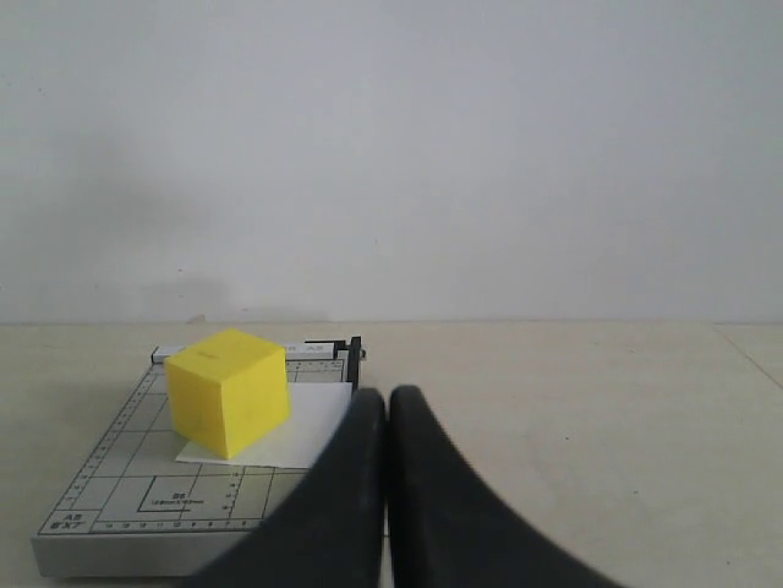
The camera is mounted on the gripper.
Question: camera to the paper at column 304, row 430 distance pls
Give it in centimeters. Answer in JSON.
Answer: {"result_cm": 44.5}

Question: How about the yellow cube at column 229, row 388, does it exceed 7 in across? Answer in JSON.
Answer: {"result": false}

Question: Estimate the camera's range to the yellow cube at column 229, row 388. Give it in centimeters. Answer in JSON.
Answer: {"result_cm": 40.2}

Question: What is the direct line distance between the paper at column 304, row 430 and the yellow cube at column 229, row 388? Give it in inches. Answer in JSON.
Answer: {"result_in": 2.9}

